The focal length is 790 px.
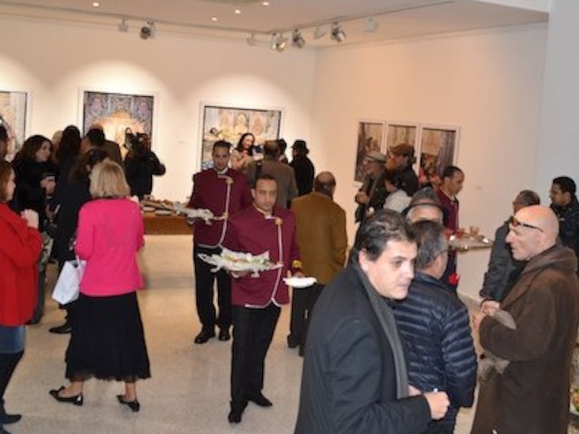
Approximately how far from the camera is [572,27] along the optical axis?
294 inches

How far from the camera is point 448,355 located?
10.5 feet

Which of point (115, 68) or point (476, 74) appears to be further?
point (115, 68)

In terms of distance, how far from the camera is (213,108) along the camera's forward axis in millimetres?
14278

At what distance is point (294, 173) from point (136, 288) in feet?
17.7

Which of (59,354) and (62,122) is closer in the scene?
(59,354)

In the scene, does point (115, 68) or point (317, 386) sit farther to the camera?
point (115, 68)

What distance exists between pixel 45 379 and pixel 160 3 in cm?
552

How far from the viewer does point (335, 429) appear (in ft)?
8.47

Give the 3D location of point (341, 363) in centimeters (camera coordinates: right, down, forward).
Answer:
(17, 48, 254)

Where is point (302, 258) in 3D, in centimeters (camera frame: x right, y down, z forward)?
(12, 36, 680)

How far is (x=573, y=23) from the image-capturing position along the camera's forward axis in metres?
7.47

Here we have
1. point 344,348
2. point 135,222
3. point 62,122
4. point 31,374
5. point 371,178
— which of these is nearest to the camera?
point 344,348

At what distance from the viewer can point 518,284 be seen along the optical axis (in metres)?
3.90

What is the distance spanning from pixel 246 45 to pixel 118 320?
966cm

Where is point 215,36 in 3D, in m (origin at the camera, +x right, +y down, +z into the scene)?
(-1.30, -3.18, 13.87)

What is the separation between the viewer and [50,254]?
28.0 ft

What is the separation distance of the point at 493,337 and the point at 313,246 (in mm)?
3036

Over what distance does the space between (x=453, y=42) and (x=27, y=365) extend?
6.91 m

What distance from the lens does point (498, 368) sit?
3890mm

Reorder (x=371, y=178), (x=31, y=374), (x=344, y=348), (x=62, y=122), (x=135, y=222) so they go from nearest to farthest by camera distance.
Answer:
(x=344, y=348) < (x=135, y=222) < (x=31, y=374) < (x=371, y=178) < (x=62, y=122)

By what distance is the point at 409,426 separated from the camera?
257 cm

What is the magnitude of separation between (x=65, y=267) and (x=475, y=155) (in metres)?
6.18
